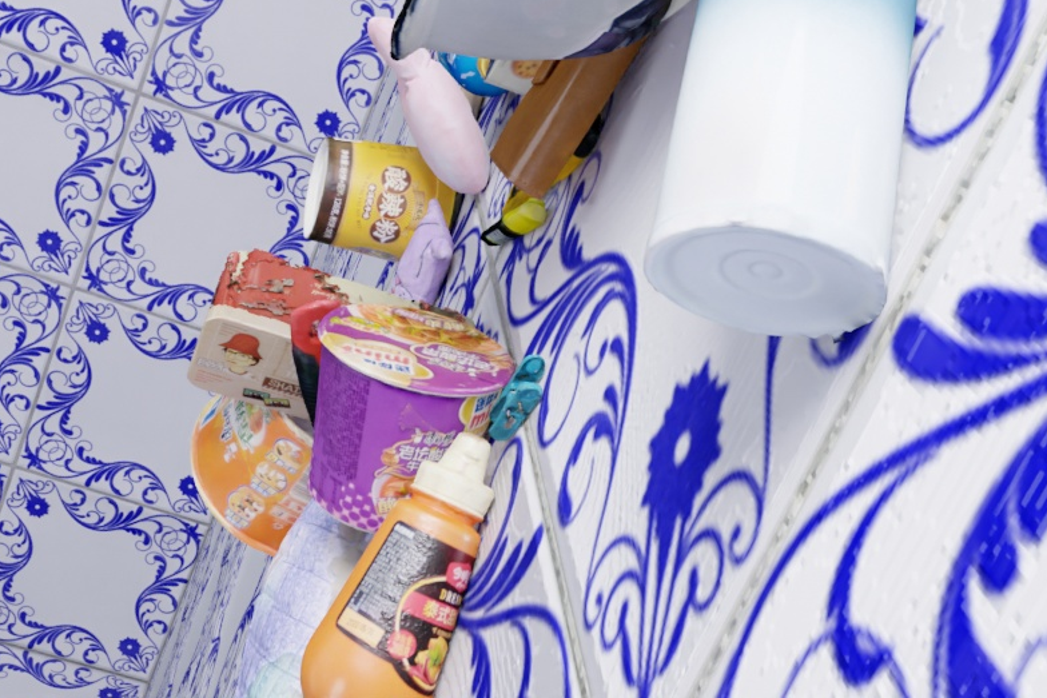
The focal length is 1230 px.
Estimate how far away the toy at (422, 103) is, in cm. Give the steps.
Edges: (389, 18), (464, 194)
True span ~ 15.2 cm
Apparent span = sqrt((464 - 389)**2 + (194 - 18)**2) = 191 px
Depth = focal length * true span / apparent span = 1230 * 15.2 / 191 = 97.9 cm
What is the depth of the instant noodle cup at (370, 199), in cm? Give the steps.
Edges: (305, 199), (455, 199)
True span ~ 13.3 cm
Apparent span = 455 - 305 = 150 px
Depth = focal length * true span / apparent span = 1230 * 13.3 / 150 = 109.1 cm
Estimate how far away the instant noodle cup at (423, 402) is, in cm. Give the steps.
Edges: (372, 304), (372, 532)
True span ~ 12.6 cm
Apparent span = 532 - 304 = 228 px
Depth = focal length * true span / apparent span = 1230 * 12.6 / 228 = 68.0 cm
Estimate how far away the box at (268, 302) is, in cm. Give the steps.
Edges: (249, 250), (415, 306)
True span ~ 11.2 cm
Apparent span = sqrt((415 - 249)**2 + (306 - 250)**2) = 175 px
Depth = focal length * true span / apparent span = 1230 * 11.2 / 175 = 78.7 cm
